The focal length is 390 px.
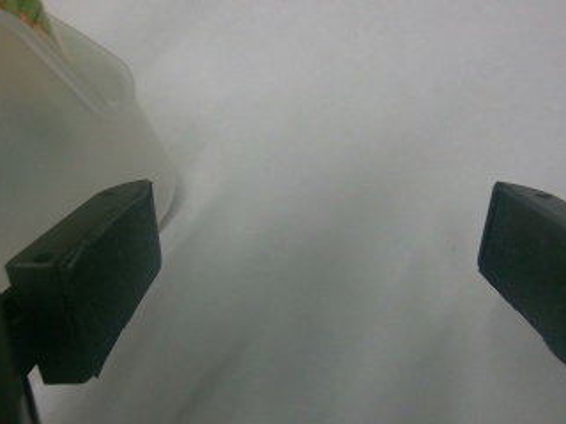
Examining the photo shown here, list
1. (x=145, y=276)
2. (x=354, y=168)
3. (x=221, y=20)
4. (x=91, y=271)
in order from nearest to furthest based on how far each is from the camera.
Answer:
1. (x=91, y=271)
2. (x=145, y=276)
3. (x=354, y=168)
4. (x=221, y=20)

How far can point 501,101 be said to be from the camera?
145mm

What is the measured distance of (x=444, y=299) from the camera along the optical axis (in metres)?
0.113

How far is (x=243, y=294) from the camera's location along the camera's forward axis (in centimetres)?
12.7

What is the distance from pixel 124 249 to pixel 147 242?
0.011 meters

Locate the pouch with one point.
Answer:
[34,15]

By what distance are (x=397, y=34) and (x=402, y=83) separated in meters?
0.033

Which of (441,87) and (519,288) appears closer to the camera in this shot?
(519,288)

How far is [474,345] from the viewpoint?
106 mm

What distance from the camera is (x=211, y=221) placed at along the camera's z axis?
143mm

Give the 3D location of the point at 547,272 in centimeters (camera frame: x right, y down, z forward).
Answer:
(5.4, 1.2, 7.5)

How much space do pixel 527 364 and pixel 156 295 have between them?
115 millimetres

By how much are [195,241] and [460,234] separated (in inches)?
3.59

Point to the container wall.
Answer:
(27, 113)

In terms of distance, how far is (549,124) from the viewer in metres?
0.136

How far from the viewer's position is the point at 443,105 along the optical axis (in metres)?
0.150

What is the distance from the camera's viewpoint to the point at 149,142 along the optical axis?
158 mm

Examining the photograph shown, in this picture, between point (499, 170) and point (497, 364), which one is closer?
point (497, 364)

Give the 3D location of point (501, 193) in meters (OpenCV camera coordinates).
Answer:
(0.051, -0.004, 0.087)
